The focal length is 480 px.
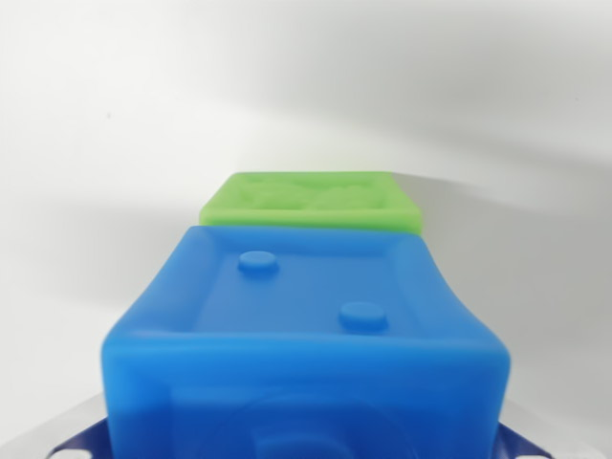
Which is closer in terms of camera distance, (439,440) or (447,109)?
(439,440)

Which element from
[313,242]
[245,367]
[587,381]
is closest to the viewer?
[245,367]

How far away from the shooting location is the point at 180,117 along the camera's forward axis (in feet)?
0.524

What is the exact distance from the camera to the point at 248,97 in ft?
0.518

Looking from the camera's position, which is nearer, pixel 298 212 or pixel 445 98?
pixel 298 212

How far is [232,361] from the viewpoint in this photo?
68mm

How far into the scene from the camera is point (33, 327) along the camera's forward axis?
182mm

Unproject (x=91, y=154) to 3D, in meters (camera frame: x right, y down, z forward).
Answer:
(-0.075, -0.026, 0.164)

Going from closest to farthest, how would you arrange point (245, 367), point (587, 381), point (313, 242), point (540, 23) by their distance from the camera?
point (245, 367) → point (313, 242) → point (540, 23) → point (587, 381)

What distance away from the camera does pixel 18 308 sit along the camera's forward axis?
0.180m

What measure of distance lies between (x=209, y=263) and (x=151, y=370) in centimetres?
2.9

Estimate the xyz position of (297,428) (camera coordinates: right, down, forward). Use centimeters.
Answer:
(-0.2, 2.9, 7.2)

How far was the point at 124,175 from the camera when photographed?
16.6cm

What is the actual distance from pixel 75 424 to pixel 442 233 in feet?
0.417

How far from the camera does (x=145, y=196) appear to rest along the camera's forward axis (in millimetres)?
167

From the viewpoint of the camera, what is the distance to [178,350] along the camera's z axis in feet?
0.222

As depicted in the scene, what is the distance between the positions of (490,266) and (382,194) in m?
0.063

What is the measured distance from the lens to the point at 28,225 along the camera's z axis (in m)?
0.171

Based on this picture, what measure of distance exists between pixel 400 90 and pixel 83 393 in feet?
0.537

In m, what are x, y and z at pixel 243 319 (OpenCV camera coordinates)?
(-0.011, 0.014, 0.075)

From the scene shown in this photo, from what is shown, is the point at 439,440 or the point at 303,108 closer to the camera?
the point at 439,440

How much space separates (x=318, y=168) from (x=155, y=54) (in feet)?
0.208

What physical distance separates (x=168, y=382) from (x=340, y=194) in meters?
0.081
